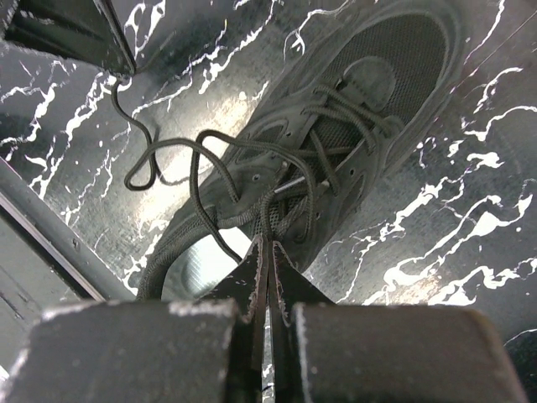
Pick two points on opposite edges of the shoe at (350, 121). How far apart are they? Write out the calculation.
True size ~ 21.7 cm
Edges: (147, 263), (465, 42)
Size in the image = sqrt((465 - 147)**2 + (263 - 42)**2) = 387 px
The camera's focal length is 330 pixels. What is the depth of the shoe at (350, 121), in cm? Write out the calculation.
Depth = focal length * true size / size in the image = 330 * 21.7 / 387 = 18.5 cm
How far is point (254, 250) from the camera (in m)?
0.125
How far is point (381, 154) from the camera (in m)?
0.179
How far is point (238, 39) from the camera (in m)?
0.256
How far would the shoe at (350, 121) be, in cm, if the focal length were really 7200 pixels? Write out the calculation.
Depth = focal length * true size / size in the image = 7200 * 21.7 / 387 = 403.7 cm
